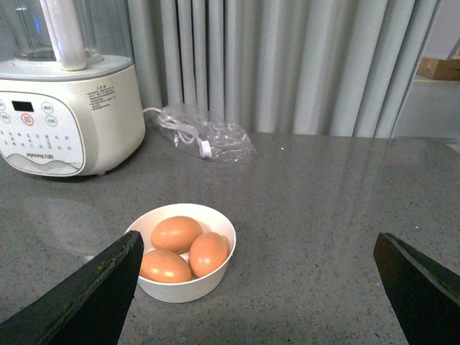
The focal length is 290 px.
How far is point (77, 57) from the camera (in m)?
0.399
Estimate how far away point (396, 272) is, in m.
0.089
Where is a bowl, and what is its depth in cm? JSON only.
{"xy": [187, 291], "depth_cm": 26.4}
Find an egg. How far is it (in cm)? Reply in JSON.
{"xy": [175, 233], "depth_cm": 31.5}
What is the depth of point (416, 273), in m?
0.080
